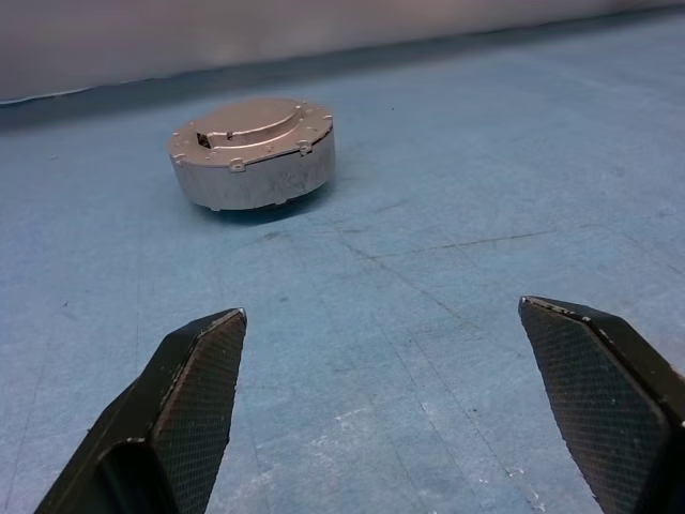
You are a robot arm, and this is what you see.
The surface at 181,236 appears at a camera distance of 22.4 centimetres.
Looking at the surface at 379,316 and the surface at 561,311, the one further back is the surface at 379,316.
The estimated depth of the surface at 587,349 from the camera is 7.6 centimetres.
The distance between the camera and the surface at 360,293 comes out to 17.8 centimetres.
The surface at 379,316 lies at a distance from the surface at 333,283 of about 2.8 centimetres.
